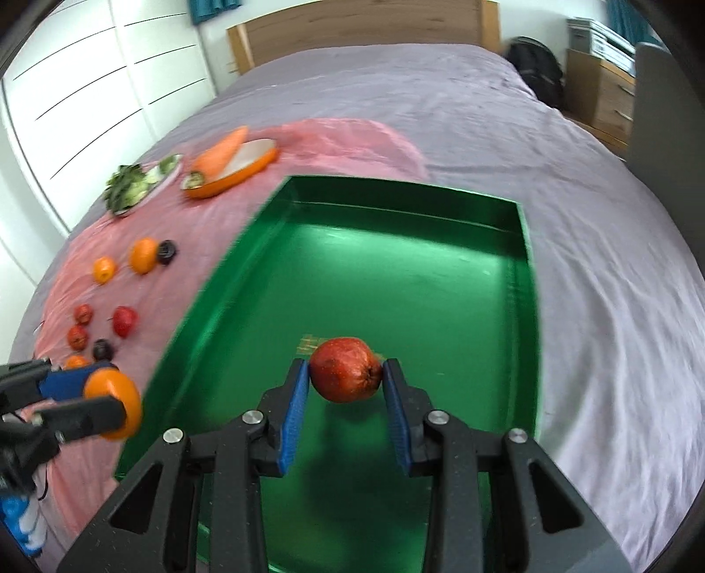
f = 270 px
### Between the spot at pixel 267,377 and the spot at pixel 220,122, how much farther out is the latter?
45.0 centimetres.

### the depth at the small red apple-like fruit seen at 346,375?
10.6 centimetres.

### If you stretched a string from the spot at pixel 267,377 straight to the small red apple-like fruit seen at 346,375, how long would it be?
7.9 centimetres.

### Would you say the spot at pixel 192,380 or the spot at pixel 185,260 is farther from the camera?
The spot at pixel 185,260.

